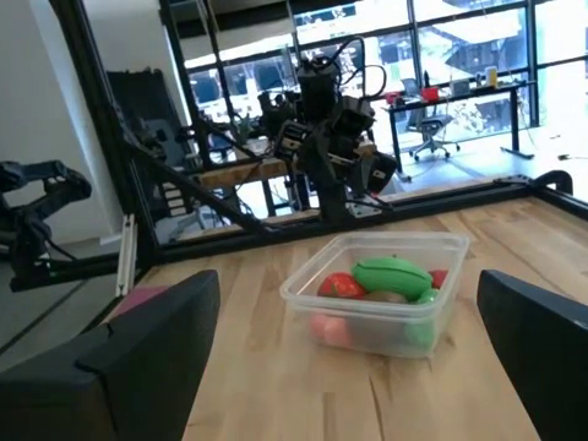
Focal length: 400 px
From where the picture was taken, the point at (178,203) is about 188 cm away.
From where the picture was taken, the point at (496,163) is about 362 cm away.
From where the picture was taken, the point at (520,233) is about 57 cm away.
From where the picture was taken, the point at (276,53) is about 420 cm away.
From where the picture was taken, the point at (294,34) is about 418 cm away.
From where the picture was taken, the point at (361,294) is about 43 cm away.
